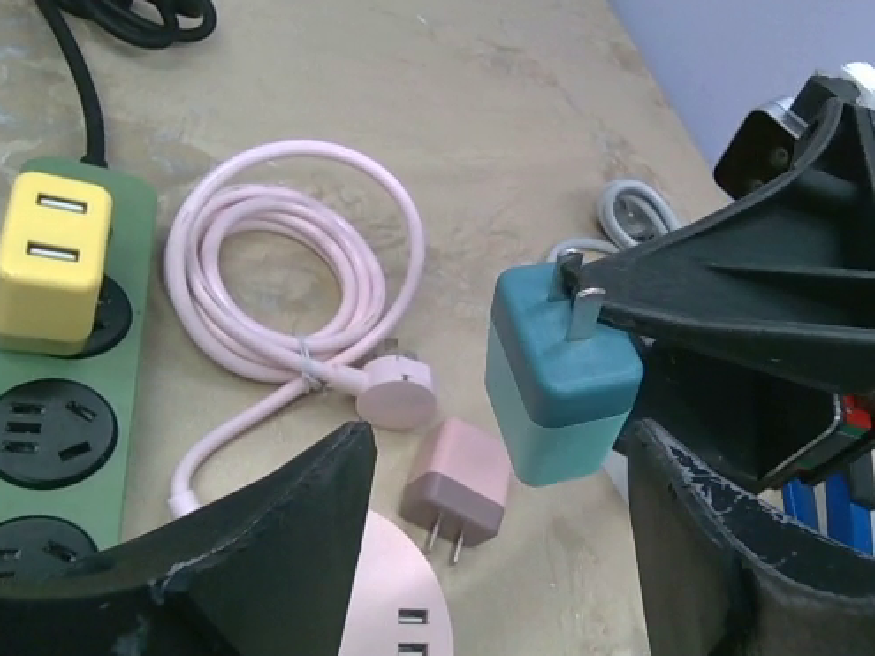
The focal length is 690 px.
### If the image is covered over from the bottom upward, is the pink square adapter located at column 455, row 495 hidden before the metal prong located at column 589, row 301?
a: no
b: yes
b

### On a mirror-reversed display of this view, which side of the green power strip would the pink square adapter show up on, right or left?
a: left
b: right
a

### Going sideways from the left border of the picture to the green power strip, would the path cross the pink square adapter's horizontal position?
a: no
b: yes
a

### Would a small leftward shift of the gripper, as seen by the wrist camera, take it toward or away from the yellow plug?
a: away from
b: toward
b

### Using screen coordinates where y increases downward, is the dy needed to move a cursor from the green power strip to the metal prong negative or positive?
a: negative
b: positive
a

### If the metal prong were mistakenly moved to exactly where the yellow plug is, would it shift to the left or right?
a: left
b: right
a

